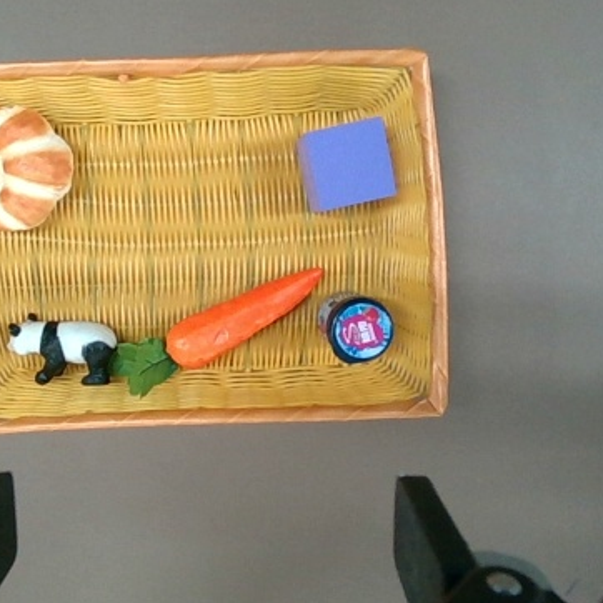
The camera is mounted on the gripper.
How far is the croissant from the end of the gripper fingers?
39.7 centimeters
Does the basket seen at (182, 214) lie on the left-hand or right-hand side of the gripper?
left
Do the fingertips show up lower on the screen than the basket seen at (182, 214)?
yes
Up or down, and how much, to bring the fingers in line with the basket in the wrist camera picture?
up: 7.6 centimeters
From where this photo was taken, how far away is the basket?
55.1 centimeters
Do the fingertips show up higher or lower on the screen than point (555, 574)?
higher
